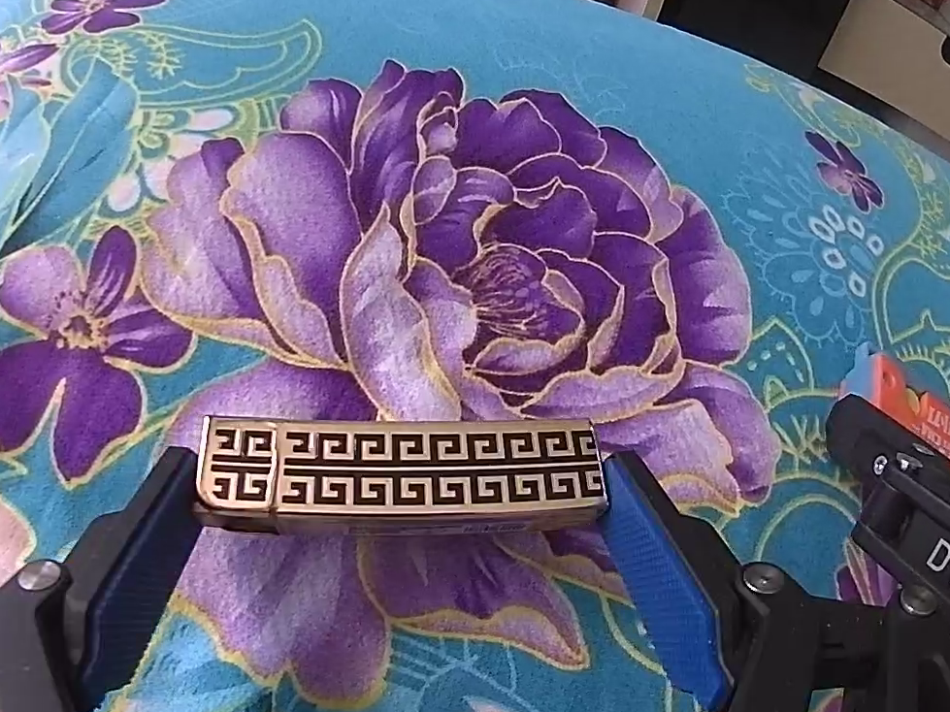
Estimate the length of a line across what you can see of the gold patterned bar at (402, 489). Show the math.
Real size ≈ 2.2 cm
Endpoints: (402, 534), (403, 423)
Apparent size = √((403 − 402)² + (534 − 423)²) = 111 px
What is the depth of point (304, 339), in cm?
15.3
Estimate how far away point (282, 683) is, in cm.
10.3
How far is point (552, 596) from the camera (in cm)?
12.0
